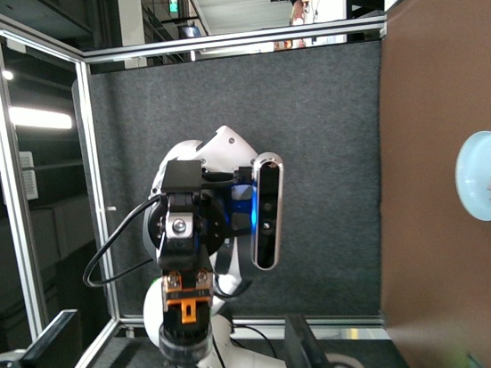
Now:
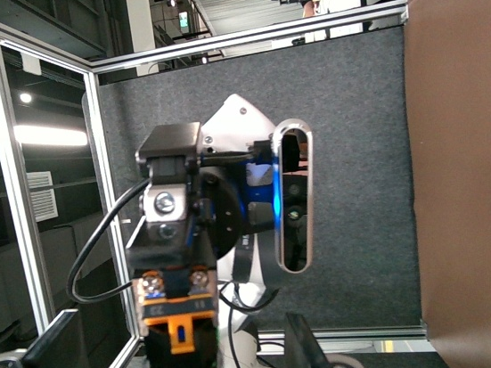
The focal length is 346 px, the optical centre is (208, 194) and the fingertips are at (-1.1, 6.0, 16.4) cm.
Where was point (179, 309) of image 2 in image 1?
[189, 295]
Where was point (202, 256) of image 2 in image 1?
[203, 262]
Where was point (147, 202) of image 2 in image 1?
[168, 226]
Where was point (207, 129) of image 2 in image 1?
[202, 154]
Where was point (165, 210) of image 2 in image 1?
[179, 230]
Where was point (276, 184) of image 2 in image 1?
[254, 202]
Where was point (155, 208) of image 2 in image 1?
[173, 229]
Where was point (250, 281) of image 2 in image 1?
[229, 273]
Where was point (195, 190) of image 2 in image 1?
[198, 215]
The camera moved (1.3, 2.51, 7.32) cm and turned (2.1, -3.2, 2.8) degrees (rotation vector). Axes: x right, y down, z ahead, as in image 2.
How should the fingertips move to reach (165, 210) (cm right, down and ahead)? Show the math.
Match in image 1: (179, 230)
Lens distortion: small
Corrected for the turn = (179, 230) rotated by (-2.1, 3.2, -2.8) degrees = (200, 244)
Disparity in x = 200 − 165 = 35 px
Pixels from centre = 200 − 208 = -8 px
Depth = (focal length × move right − pixels from centre × move ahead) / disparity = (346 × 1.3 − (-8) × 7.32) / 35 = (449.8 − (-58.56)) / 35 = 508.36 / 35 = 14.5 cm
Right of the camera = (x − centre x) × depth / focal length = (165 − 208) × 14.5 / 346 = -1.8 cm
Down from the camera = (y − centre y) × depth / focal length = (210 − 194) × 14.5 / 346 = 0.7 cm
From the fingertips = (right, down, depth) − fingertips = (-1.8, 0.7, 14.5) − (-1.1, 6.0, 16.4) = (-0.7, -5.3, -1.9) cm
Between the fingers? no
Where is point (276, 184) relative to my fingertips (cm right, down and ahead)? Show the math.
Match in image 1: (254, 202)
Lens distortion: small
Corrected for the turn = (254, 202) rotated by (-2.1, 3.2, -2.8) degrees = (275, 212)
Disparity in y = 212 − 184 = 28 px
Pixels from centre = 212 − 194 = 18 px
Depth = (focal length × move down − pixels from centre × move ahead) / disparity = (346 × 2.51 − 18 × 7.32) / 28 = (868.46 − 131.76) / 28 = 736.7 / 28 = 26.3 cm
Right of the camera = (x − centre x) × depth / focal length = (276 − 208) × 26.3 / 346 = 5.2 cm
Down from the camera = (y − centre y) × depth / focal length = (184 − 194) × 26.3 / 346 = -0.8 cm
From the fingertips = (right, down, depth) − fingertips = (5.2, -0.8, 26.3) − (-1.1, 6.0, 16.4) = (6.3, -6.8, 9.9) cm
Between the fingers? no
